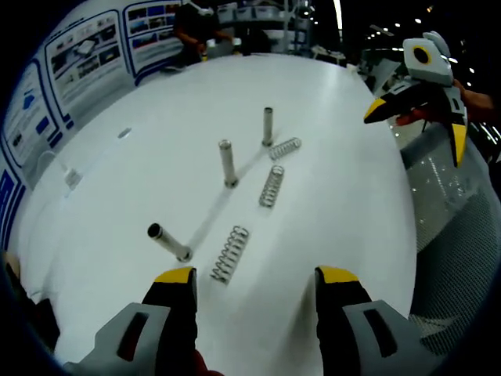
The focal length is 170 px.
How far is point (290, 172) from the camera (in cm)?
20.2
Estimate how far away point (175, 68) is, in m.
0.633
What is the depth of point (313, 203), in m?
0.174
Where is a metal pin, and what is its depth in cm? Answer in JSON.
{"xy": [225, 145], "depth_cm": 14.7}
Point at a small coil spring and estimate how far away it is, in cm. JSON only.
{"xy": [225, 265], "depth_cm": 13.5}
